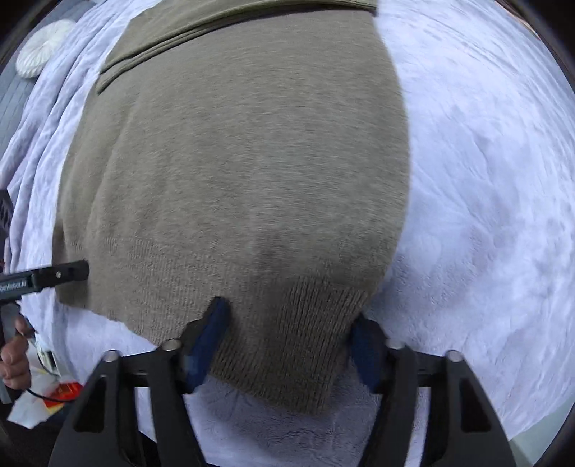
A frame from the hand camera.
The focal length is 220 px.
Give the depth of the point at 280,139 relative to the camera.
12.4 centimeters
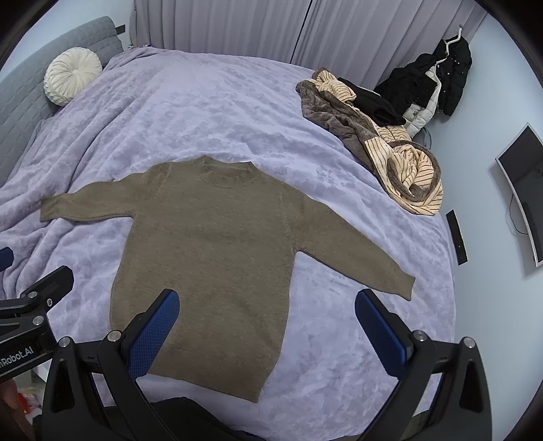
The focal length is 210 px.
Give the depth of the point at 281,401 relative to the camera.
32.4 centimeters
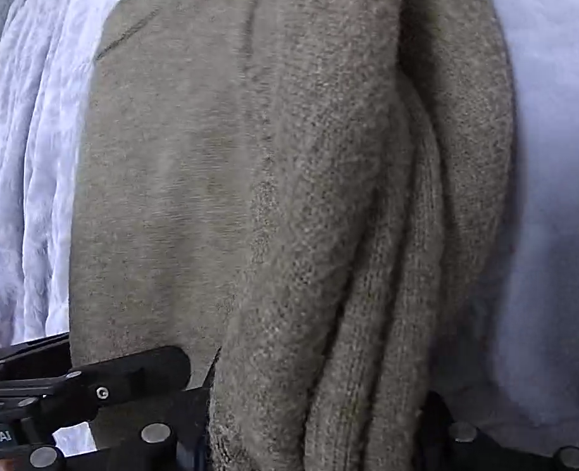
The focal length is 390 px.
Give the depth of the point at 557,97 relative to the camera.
6.7 centimeters
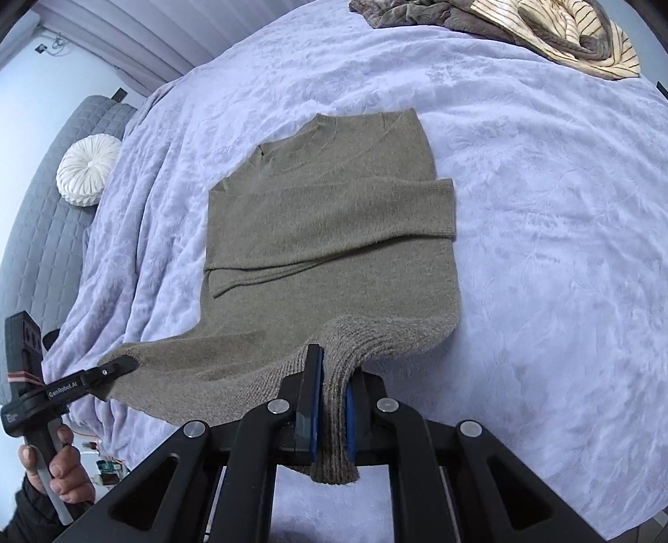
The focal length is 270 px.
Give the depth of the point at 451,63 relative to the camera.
35.3 centimeters
